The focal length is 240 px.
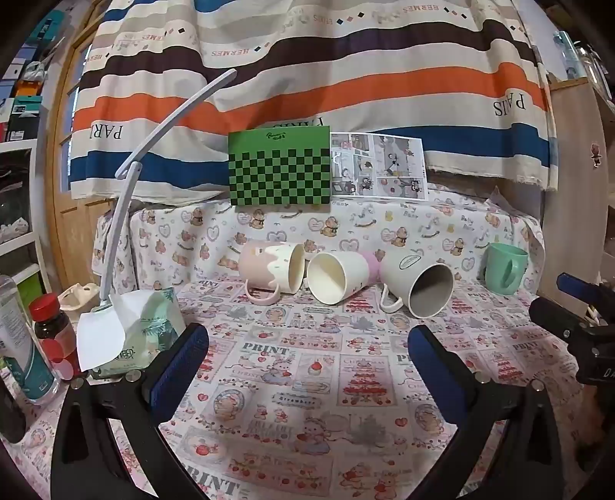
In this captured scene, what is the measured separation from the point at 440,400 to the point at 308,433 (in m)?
0.125

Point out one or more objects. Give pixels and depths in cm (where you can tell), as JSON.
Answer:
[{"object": "comic sheet", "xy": [379, 165], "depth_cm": 47.2}, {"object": "white desk lamp", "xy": [123, 215], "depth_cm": 25.9}, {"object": "mint green mug", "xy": [504, 268], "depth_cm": 31.8}, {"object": "green checkered box", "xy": [280, 169], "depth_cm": 36.5}, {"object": "tissue pack", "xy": [150, 330], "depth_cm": 18.8}, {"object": "grey-white mug", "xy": [418, 282]}]

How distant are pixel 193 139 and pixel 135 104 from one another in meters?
0.196

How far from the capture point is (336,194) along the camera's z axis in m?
0.479

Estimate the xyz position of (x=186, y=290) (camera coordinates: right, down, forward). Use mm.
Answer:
(-218, 60, 389)

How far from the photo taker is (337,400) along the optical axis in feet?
0.589

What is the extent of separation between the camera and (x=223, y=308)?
0.333 metres

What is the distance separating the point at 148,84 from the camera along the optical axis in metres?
0.328

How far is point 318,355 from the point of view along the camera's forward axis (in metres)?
0.240

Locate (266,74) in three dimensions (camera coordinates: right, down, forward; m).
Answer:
(-0.076, -0.346, 0.348)

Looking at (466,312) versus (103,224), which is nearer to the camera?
(466,312)

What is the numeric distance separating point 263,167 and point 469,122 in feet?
1.423

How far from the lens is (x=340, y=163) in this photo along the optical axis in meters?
0.476

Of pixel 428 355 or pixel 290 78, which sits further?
pixel 290 78

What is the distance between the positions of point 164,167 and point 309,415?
19.59 inches

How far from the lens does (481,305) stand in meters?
0.313

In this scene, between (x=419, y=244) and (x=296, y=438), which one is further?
(x=419, y=244)

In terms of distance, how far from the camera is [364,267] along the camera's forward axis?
35.7cm
